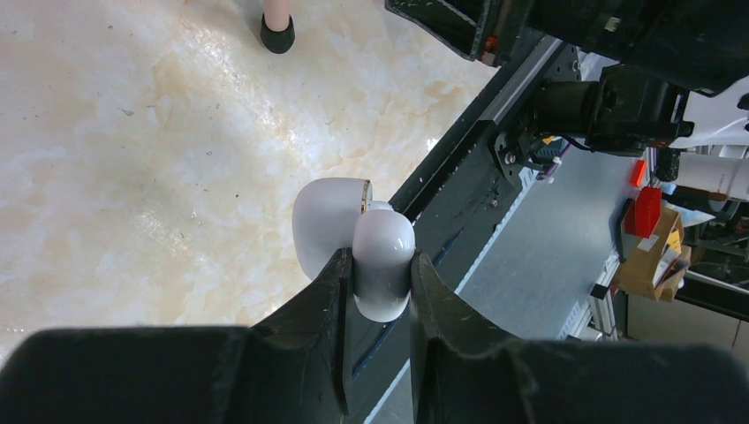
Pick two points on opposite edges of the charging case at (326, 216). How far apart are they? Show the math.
Actual size: about 3.9 cm
Edge pixels: (295, 245), (368, 179)
Size in pixels = sqrt((368 - 295)^2 + (245 - 179)^2) = 98 px
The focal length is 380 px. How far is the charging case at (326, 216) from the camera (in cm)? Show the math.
Depth = focal length * actual size / size in pixels = 380 * 3.9 / 98 = 15.1 cm
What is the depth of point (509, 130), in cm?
42.6
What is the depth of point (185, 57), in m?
0.21
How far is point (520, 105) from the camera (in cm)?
43.2
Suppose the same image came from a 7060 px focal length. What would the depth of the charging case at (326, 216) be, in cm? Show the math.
Depth = focal length * actual size / size in pixels = 7060 * 3.9 / 98 = 281.0 cm
